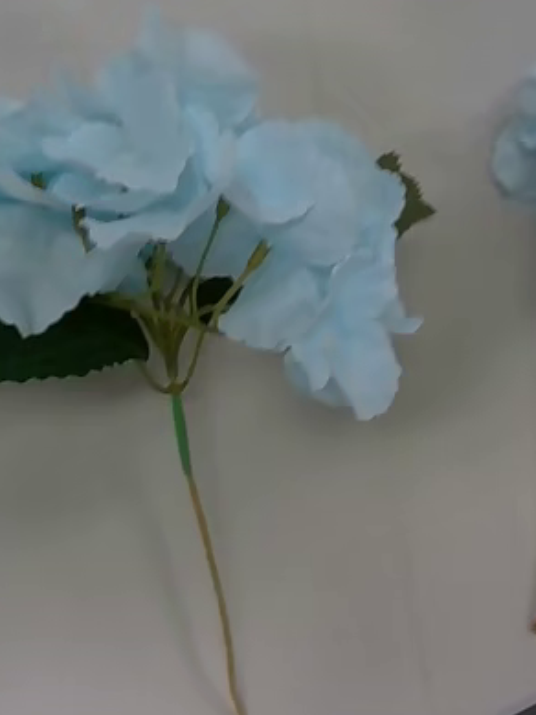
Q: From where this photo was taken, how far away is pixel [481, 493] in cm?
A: Approx. 36.0cm.
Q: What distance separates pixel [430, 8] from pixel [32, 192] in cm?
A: Approx. 20.4cm.
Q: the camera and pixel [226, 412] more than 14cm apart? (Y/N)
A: Y.
